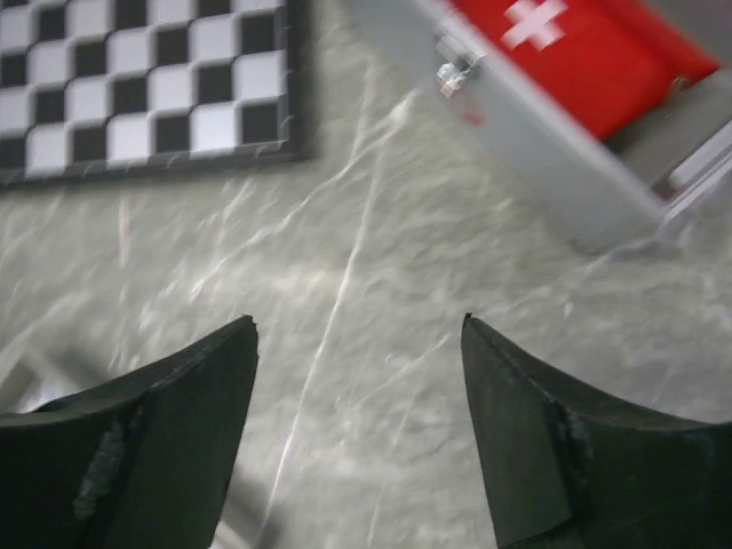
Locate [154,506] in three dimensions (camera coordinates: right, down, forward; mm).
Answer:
(-40, 43, 82)

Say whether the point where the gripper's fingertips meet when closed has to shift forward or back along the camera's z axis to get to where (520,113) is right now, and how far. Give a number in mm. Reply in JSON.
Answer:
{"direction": "forward", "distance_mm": 69}

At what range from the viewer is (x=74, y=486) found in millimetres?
61

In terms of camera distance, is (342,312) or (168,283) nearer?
(342,312)

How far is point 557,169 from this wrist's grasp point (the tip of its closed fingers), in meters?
0.151

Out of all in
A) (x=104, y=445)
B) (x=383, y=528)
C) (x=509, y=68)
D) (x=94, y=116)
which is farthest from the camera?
(x=94, y=116)

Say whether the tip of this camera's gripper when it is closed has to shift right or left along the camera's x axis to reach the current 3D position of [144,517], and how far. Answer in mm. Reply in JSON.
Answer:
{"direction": "left", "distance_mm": 35}

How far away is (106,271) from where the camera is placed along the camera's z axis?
0.363 m

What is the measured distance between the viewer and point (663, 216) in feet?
0.626

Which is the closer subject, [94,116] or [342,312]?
[342,312]

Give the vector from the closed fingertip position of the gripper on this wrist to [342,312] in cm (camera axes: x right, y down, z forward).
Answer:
(-1.8, 1.1, 18.1)

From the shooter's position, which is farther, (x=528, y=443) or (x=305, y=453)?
(x=305, y=453)

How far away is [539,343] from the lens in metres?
0.308

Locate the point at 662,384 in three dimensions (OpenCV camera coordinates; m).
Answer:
(0.190, 0.074, 0.294)

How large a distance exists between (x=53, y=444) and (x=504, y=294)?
0.951 feet

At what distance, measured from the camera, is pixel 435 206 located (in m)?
0.327

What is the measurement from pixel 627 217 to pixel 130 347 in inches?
13.92

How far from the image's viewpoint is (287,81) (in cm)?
33.1

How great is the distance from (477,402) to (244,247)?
0.855 feet

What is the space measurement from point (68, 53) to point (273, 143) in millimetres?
198

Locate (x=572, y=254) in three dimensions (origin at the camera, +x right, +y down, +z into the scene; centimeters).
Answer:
(13.7, -1.2, 31.0)

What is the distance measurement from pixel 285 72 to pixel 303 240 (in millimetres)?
125

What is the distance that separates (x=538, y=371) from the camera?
0.096m

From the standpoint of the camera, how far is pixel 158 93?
0.346 metres

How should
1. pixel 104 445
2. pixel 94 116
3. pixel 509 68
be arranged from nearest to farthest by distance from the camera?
pixel 104 445 < pixel 509 68 < pixel 94 116

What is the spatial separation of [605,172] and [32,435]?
21.2 centimetres

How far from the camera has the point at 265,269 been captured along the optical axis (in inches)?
13.48
